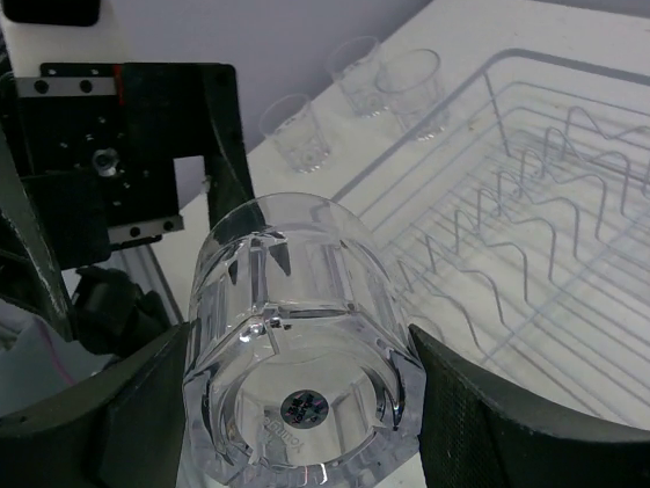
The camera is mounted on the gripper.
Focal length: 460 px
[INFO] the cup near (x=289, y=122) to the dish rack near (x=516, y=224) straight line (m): 0.351
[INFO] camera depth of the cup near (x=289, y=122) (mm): 666
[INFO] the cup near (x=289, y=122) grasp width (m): 0.071
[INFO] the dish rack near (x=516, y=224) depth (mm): 476
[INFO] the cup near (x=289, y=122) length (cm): 11.4
